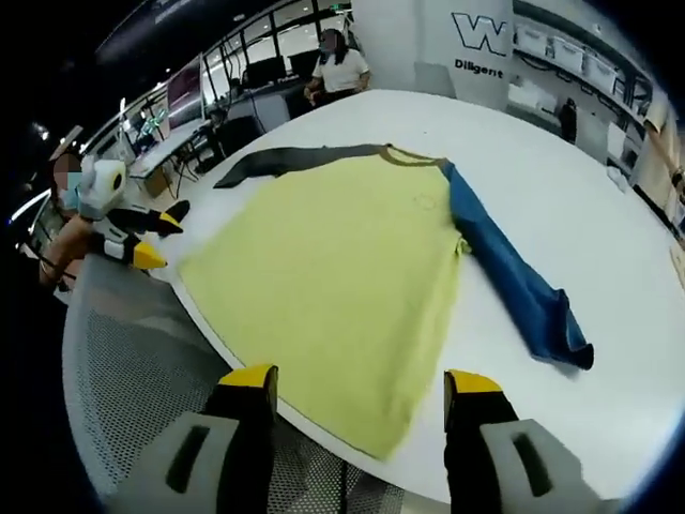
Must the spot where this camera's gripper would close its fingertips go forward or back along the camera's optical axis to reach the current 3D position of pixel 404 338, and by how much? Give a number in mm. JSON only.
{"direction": "forward", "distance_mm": 66}

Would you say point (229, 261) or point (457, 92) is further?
point (457, 92)

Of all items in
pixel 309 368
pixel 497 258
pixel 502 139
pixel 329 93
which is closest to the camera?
pixel 309 368

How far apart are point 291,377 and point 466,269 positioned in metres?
0.211

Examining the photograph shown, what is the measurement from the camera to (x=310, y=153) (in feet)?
1.404

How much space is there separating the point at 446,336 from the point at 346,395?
0.104 meters

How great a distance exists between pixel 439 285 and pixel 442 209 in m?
0.123

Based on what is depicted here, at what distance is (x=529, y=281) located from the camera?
19.5 cm

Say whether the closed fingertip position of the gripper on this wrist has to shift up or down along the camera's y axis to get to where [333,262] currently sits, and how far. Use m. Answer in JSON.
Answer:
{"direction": "up", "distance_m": 0.062}

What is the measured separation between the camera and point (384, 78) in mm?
1762

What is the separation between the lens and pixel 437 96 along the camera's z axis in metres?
0.753

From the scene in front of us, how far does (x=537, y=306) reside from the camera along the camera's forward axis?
0.179 meters

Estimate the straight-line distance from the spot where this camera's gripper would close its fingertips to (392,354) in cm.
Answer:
6.5

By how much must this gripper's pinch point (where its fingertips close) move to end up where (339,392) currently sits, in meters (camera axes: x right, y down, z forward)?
(-0.024, 0.050, 0.044)

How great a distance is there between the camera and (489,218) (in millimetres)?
263

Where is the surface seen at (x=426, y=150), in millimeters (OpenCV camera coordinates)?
(146, -242, 401)

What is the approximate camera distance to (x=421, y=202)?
298 mm

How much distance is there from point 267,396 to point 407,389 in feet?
0.432

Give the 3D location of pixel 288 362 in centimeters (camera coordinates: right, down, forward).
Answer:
(-6.2, 8.7, 19.2)

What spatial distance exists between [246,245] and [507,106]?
2.209 metres

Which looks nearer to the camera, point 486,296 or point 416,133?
point 486,296

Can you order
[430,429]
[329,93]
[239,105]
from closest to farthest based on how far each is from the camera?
[430,429]
[329,93]
[239,105]

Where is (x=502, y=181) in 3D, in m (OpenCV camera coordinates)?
(0.269, -0.159, 0.326)

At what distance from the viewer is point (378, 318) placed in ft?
0.687

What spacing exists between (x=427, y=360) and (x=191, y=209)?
0.518 metres

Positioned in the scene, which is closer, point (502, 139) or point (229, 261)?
point (229, 261)

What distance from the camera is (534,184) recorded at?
32.1cm
